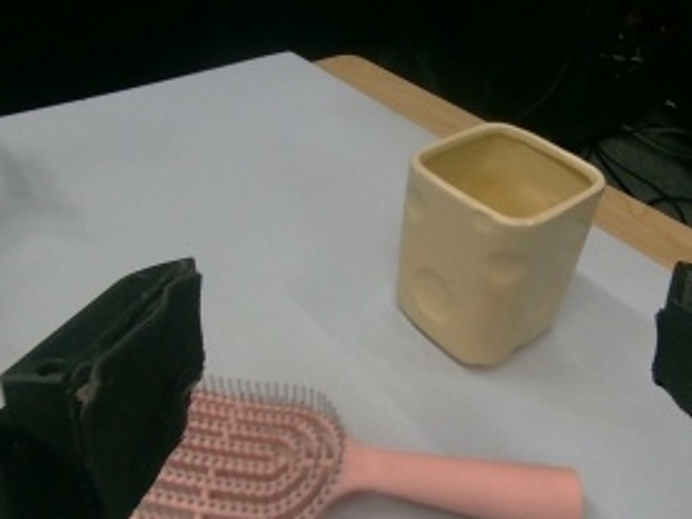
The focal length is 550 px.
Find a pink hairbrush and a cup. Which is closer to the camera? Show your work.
Pink hairbrush: pixel (264, 465), depth ≈ 25.4 cm
Cup: pixel (505, 194), depth ≈ 32.8 cm
Comparison: 25.4 < 32.8
Closer: pink hairbrush
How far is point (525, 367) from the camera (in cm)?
31.9
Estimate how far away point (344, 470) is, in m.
0.244
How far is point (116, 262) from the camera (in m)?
0.370
